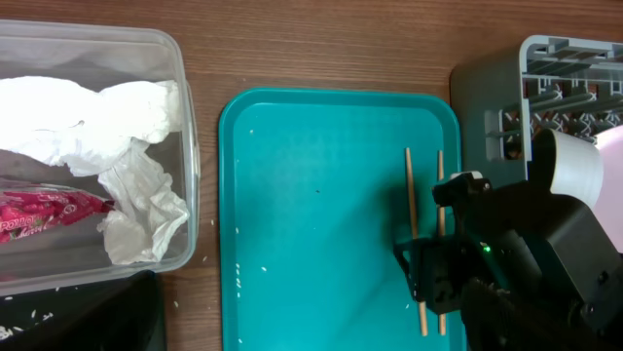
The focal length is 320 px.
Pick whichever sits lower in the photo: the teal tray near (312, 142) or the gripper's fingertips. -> The gripper's fingertips.
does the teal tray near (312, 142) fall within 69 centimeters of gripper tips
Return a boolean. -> True
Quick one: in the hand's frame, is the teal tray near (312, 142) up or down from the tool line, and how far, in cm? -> 5.9 centimeters down.
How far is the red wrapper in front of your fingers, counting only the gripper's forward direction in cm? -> 13.6 centimeters.
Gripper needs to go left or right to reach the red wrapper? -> Left.
